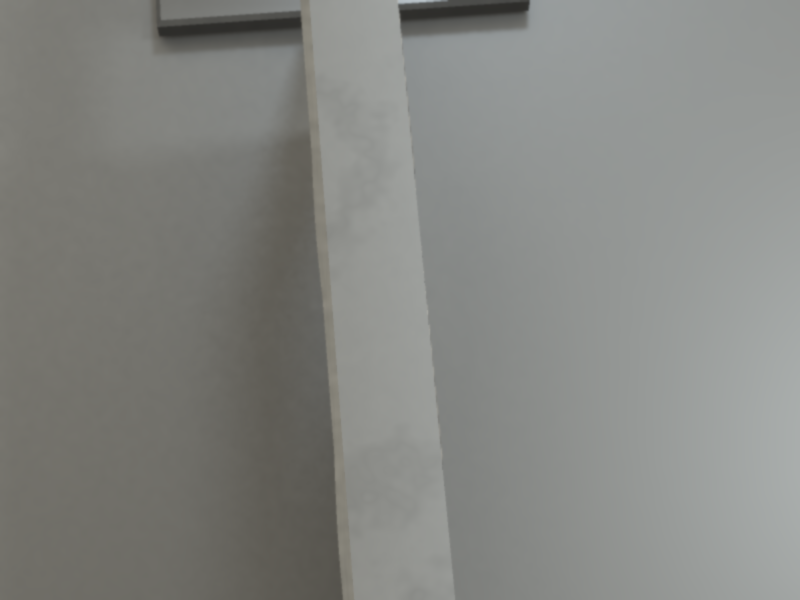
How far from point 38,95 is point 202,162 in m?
0.078

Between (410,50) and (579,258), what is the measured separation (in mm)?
119

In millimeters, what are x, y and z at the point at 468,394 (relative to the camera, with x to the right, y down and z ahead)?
(27, 38, 706)

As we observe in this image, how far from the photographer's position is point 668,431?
701 mm

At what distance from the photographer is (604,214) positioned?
2.415 feet

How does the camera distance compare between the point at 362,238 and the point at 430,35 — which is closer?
the point at 362,238

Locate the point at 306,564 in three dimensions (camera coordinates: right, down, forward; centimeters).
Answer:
(-3.6, 10.1, 68.0)

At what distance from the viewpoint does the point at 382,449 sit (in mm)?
514

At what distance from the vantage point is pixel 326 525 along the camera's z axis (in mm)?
686

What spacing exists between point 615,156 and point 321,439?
0.570ft

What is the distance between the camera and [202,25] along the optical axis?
0.759 meters

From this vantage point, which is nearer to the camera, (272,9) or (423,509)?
(423,509)

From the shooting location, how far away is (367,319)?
530 mm

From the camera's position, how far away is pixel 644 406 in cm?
70.5

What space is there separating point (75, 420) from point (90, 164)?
11.2cm

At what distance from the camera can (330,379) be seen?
580mm

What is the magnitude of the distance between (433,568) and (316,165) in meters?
0.150

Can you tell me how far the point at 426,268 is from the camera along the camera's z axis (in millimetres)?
726

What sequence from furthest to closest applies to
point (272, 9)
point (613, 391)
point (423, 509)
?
point (272, 9) > point (613, 391) > point (423, 509)

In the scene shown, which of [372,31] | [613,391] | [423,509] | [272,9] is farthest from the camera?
[272,9]

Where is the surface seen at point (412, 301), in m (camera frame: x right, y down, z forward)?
(0.004, 0.000, 0.533)

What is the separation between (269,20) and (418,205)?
0.344 feet
